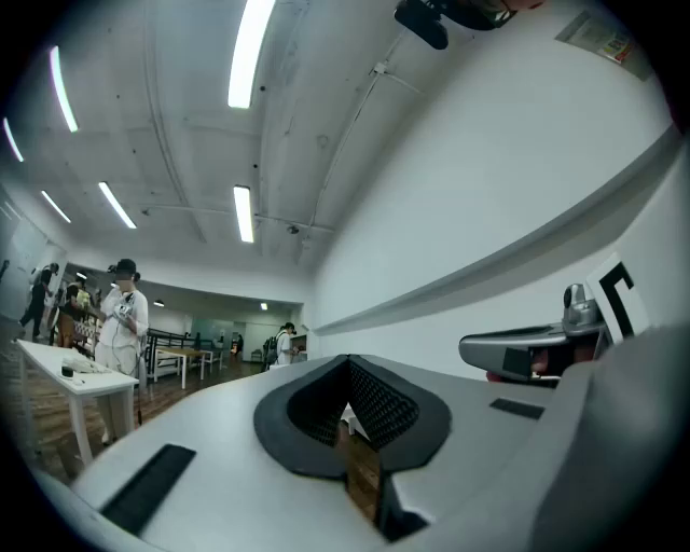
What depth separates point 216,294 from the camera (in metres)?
3.10

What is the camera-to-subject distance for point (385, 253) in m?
1.37

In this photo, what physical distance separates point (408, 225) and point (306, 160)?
5.462ft

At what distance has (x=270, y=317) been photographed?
541.8cm

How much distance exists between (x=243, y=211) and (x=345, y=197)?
4.894ft

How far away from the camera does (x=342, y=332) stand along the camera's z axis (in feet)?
7.66

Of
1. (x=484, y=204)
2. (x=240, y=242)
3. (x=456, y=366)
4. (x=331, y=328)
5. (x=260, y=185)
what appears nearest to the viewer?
(x=484, y=204)

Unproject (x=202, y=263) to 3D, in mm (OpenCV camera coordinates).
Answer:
(-3352, -244, 3025)

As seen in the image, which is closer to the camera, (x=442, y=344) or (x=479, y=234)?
(x=479, y=234)

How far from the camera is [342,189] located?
2.18m

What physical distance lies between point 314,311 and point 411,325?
256.5 centimetres

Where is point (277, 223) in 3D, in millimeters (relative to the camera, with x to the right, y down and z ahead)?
(-1292, -938, 2814)

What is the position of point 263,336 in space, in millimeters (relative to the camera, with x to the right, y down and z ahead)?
(-2913, 2193, 5099)

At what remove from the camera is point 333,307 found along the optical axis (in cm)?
233.1

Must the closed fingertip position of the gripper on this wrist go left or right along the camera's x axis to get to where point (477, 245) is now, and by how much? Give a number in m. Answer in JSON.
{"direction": "right", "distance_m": 0.621}

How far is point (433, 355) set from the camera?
3.068 feet

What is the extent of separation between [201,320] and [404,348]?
635.0 centimetres

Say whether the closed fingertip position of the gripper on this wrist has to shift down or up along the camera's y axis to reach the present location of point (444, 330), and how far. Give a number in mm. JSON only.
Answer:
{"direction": "down", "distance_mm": 302}

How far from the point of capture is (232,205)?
2455 mm

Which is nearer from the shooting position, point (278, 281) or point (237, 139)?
point (237, 139)

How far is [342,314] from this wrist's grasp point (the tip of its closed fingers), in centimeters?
196.7

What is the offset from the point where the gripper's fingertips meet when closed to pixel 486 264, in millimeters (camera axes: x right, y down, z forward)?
(721, -103, 588)

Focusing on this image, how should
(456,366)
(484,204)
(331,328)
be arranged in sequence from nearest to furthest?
(484,204) < (456,366) < (331,328)

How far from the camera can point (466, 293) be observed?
0.82m

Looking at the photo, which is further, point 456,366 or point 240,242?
point 240,242

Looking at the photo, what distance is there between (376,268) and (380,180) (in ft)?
3.28

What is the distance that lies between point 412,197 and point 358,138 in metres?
1.10
